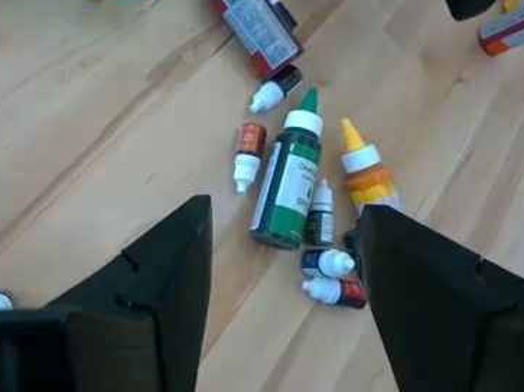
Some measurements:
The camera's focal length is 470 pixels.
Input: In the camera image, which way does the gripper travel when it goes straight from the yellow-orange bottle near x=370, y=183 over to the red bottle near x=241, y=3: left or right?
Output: left
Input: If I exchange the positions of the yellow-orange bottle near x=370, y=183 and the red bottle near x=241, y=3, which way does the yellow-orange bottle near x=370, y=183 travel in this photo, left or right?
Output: left
